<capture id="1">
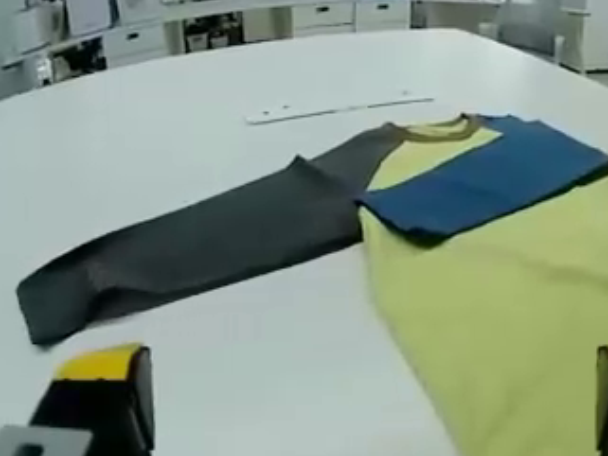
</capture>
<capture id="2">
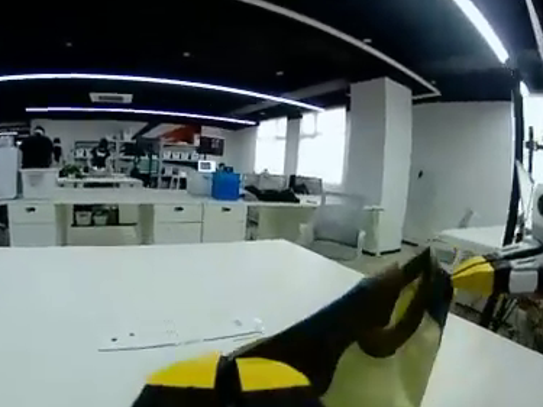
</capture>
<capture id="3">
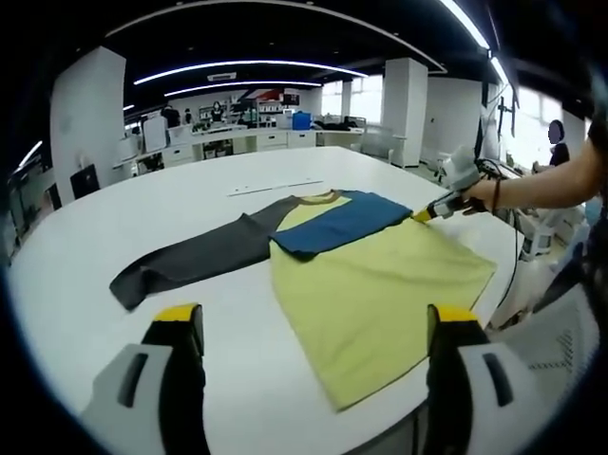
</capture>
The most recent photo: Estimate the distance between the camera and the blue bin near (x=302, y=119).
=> 249.9 centimetres
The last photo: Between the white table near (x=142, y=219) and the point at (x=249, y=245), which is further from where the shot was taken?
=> The white table near (x=142, y=219)
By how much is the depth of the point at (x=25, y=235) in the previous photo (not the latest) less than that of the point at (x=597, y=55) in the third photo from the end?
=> 163.4 centimetres
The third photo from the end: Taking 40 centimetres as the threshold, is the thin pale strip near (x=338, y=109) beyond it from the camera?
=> Yes
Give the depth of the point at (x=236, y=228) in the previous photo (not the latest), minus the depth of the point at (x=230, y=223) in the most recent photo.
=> 225.0 centimetres
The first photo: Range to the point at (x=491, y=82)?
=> 64.0 centimetres
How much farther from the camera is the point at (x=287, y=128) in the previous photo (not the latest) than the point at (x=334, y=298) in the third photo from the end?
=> 559.6 centimetres
